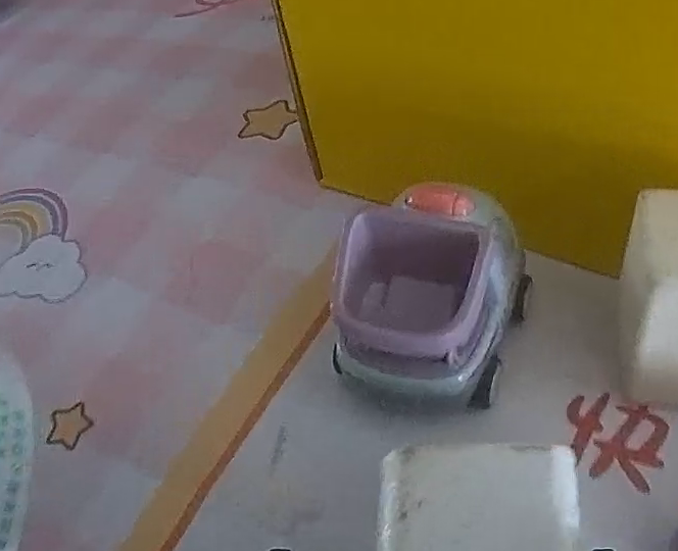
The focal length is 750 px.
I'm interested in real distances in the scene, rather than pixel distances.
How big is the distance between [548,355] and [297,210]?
100 mm

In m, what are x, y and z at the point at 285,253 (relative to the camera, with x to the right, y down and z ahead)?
(-0.017, -0.007, 0.244)

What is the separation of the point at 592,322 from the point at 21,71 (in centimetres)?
32.3

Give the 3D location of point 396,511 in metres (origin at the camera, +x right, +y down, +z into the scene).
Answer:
(0.010, 0.041, 0.130)

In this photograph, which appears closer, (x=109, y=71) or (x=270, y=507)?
(x=270, y=507)

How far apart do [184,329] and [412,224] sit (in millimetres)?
87

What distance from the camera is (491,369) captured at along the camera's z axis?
187 mm

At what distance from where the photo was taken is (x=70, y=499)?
0.198 meters

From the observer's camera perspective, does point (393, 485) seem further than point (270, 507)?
No

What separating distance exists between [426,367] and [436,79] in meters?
0.077

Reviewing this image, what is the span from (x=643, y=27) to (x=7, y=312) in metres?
0.219

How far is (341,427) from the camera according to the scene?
198 millimetres

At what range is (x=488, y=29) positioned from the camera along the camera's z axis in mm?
176

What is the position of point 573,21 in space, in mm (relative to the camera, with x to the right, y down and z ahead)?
(51, -59, 161)

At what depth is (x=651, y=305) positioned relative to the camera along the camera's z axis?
0.509 feet

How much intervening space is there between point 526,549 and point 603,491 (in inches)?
2.32

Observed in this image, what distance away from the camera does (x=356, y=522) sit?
0.586 ft

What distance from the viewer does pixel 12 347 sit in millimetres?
242

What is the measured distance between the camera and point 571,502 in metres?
0.128

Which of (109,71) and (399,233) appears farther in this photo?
(109,71)

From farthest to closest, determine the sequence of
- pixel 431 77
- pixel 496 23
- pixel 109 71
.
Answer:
1. pixel 109 71
2. pixel 431 77
3. pixel 496 23

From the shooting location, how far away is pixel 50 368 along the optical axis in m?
0.231

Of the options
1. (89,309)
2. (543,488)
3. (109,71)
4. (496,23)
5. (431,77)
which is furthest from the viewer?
(109,71)
